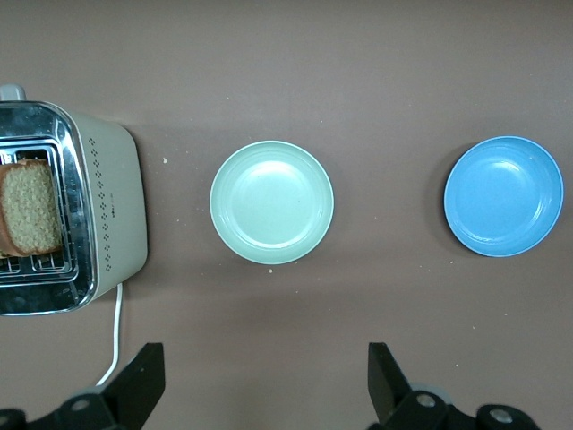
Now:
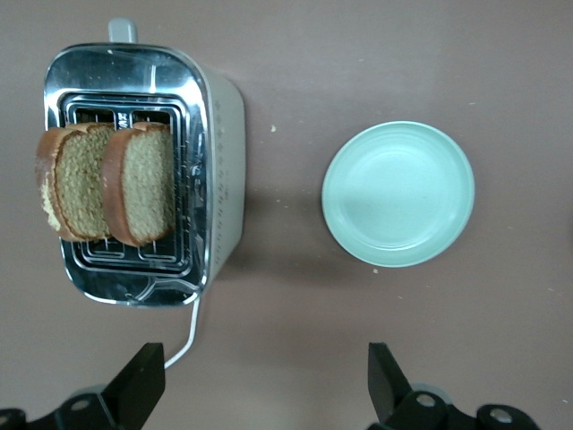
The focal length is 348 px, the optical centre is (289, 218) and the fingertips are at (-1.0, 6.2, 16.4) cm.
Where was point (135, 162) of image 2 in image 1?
[16, 188]
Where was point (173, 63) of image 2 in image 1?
[44, 112]
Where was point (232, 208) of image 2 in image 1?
[125, 225]
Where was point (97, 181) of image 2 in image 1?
out of view
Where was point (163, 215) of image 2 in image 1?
[53, 233]
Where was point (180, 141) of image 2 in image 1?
[57, 170]
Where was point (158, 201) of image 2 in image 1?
[45, 221]
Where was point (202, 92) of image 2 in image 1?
[72, 132]
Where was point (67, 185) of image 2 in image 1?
out of view
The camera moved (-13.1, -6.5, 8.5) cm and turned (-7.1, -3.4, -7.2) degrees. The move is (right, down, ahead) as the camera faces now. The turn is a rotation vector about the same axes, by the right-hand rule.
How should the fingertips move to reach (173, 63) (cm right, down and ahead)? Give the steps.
Match in image 1: (44, 112)
Lens distortion: small
With the camera's turn undone = (44, 112) rotated by (7.1, 3.4, 7.2) degrees = (80, 38)
Shift in x = 80 − 173 = -93 px
Pixels from centre = 80 − 289 = -209 px
Depth = (focal length × move right − pixels from centre × move ahead) / shift = (348 × (-13.1) − (-209) × 8.5) / (-93) = (-4558.8 − (-1776.5)) / (-93) = -2782.3 / (-93) = 29.9 cm
Right of the camera ≈ -10.1 cm
Down from the camera ≈ -13.5 cm
From the fingertips = (right, down, depth) − fingertips = (-10.1, -13.5, 29.9) − (-1.0, 6.2, 16.4) = (-9.1, -19.7, 13.5) cm
Is that point where the fingertips would close? no
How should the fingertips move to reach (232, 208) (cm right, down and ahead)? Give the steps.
Match in image 1: (125, 225)
Lens distortion: small
With the camera's turn undone = (125, 225) rotated by (7.1, 3.4, 7.2) degrees = (151, 163)
Shift in x = 151 − 232 = -81 px
Pixels from centre = 151 − 289 = -138 px
Depth = (focal length × move right − pixels from centre × move ahead) / shift = (348 × (-13.1) − (-138) × 8.5) / (-81) = (-4558.8 − (-1173)) / (-81) = -3385.8 / (-81) = 41.8 cm
Right of the camera = (x − centre x) × depth / focal length = (232 − 289) × 41.8 / 348 = -6.8 cm
Down from the camera = (y − centre y) × depth / focal length = (208 − 218) × 41.8 / 348 = -1.2 cm
From the fingertips = (right, down, depth) − fingertips = (-6.8, -1.2, 41.8) − (-1.0, 6.2, 16.4) = (-5.8, -7.4, 25.4) cm
Is that point where the fingertips would close? no
